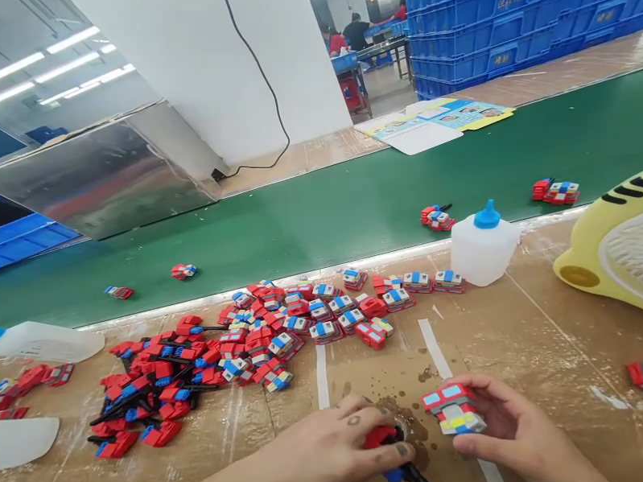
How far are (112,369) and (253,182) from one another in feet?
2.909

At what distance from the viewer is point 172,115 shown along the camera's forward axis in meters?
0.986

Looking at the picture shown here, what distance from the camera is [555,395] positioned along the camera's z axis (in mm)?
266

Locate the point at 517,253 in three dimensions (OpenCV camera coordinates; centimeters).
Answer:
(33.6, 2.8, 40.5)

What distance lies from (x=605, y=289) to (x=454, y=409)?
0.284m

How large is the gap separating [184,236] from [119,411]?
2.154 ft

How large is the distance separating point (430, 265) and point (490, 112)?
0.811 metres

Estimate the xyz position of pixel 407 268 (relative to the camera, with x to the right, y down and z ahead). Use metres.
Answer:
(0.164, 0.068, 0.463)

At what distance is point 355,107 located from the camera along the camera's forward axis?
347.6 centimetres

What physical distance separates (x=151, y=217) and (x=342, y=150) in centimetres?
86.7

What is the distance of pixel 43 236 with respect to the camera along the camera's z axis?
1232 mm

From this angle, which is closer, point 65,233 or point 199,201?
point 199,201

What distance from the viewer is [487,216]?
0.277m

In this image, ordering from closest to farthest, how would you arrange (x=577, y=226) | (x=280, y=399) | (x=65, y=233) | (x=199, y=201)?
(x=577, y=226)
(x=280, y=399)
(x=199, y=201)
(x=65, y=233)

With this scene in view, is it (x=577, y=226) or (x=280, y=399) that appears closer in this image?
(x=577, y=226)

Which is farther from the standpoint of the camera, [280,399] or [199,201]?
[199,201]

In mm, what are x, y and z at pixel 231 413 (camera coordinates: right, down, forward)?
(-136, 348, 383)

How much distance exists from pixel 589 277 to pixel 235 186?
3.816ft

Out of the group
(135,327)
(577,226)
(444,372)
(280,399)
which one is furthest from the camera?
(135,327)

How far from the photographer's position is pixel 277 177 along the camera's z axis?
1021 mm

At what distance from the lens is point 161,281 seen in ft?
2.530

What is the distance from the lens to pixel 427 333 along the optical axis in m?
0.363

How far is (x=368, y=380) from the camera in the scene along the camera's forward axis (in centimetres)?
34.3
